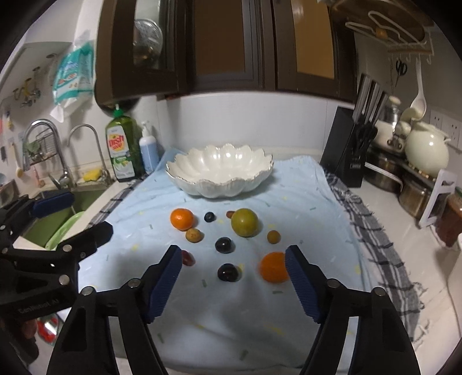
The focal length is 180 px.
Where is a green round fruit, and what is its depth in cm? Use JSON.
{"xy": [245, 223], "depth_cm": 29.3}
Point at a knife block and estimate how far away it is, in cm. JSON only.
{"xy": [346, 155], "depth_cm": 42.2}
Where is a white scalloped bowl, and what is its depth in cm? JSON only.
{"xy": [219, 172], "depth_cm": 54.0}
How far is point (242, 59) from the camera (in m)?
0.555
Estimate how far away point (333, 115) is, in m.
0.522
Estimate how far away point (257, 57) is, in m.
0.536
